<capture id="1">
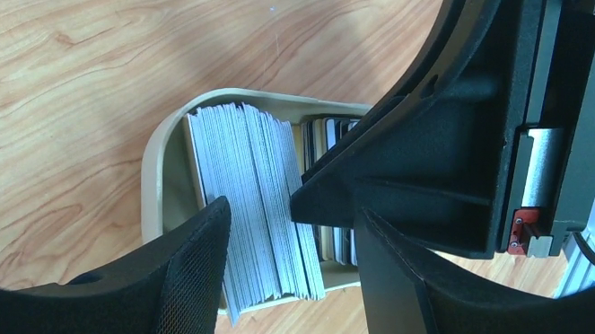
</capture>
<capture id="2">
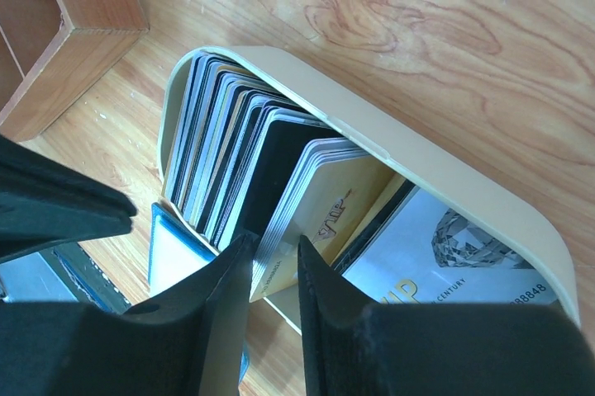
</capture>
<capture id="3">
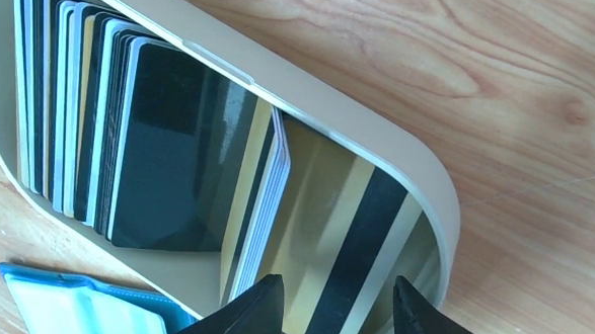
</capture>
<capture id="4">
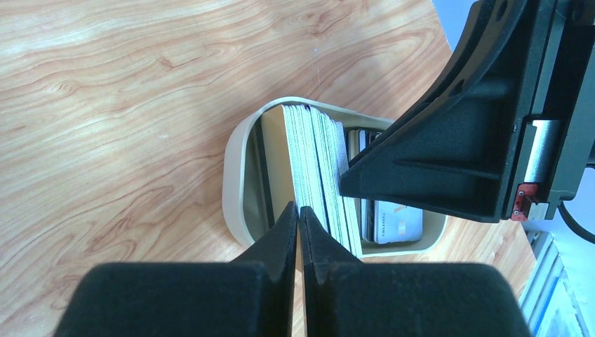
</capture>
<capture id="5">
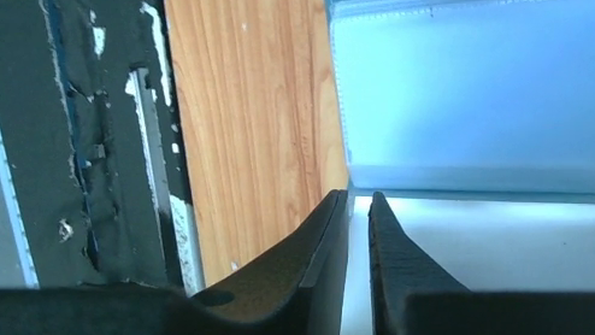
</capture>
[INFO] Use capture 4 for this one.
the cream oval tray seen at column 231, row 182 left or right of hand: left
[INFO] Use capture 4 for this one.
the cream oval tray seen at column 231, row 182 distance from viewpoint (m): 0.179
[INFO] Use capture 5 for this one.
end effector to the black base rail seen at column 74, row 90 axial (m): 0.095
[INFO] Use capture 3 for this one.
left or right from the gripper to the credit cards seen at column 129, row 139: left
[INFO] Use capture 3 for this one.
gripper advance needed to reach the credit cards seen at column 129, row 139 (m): 0.039
